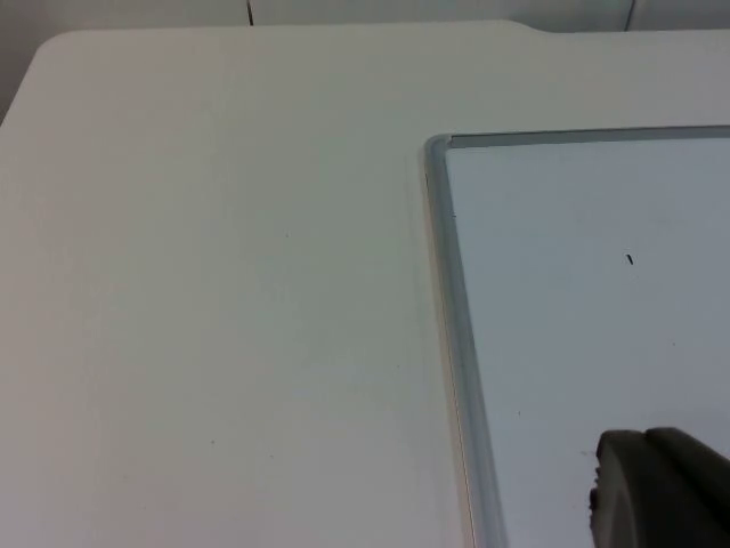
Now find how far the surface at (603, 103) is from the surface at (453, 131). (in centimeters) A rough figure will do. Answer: ~14 cm.
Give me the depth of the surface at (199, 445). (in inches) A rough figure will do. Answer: ~16 in.
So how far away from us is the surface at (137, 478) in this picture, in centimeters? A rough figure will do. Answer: ~40 cm.
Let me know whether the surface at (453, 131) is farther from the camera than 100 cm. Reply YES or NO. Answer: NO.
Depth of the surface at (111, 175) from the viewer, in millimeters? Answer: ~565 mm.
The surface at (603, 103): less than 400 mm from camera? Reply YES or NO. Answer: NO.
